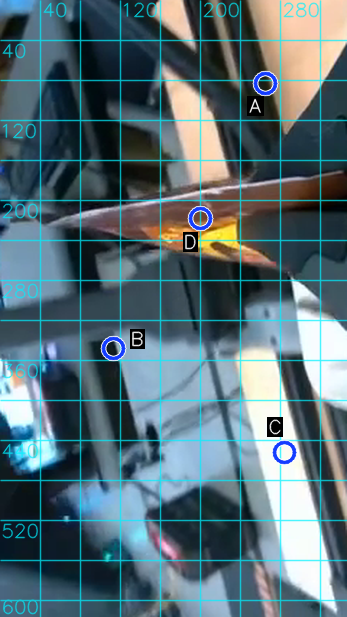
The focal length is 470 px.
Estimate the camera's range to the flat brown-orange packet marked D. Around 10.0 centimeters
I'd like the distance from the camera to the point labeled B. Around 71.7 centimeters
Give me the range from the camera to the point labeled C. Around 56.1 centimeters
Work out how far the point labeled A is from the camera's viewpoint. Around 42.1 centimeters
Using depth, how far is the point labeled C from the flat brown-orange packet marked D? Around 51.2 centimeters
